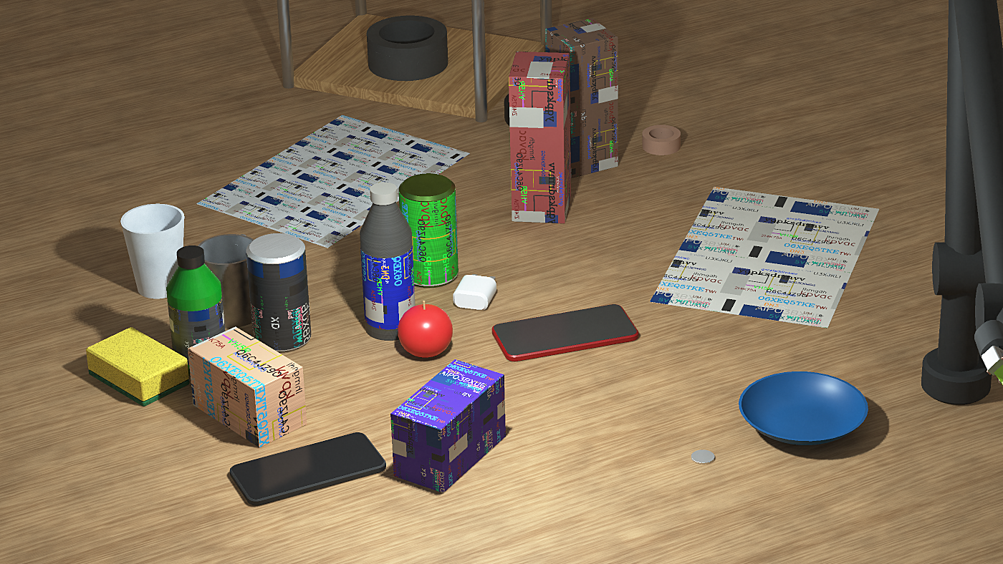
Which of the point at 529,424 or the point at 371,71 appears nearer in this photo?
the point at 529,424

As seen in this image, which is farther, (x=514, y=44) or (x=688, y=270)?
(x=514, y=44)

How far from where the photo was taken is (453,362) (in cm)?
270.6

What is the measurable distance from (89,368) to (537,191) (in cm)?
60.6

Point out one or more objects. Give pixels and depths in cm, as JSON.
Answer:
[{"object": "can", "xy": [279, 291], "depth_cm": 284.0}]

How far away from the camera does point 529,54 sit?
10.142 ft

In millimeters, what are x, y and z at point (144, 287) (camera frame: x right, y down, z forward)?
(-419, 6, 2990)

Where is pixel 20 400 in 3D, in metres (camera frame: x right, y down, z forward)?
(-0.530, 0.131, 2.809)

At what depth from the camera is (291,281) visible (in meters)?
2.84

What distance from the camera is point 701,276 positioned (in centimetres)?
301.0

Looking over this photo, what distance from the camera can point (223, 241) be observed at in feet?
9.69

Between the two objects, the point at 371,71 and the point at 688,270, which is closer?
the point at 688,270

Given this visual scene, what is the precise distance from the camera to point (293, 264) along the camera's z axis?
9.288 ft

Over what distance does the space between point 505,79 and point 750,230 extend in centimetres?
50.6

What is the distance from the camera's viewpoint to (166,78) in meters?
3.52

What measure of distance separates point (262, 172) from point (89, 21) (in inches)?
22.28

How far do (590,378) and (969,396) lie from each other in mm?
413

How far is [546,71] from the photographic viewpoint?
3.05m
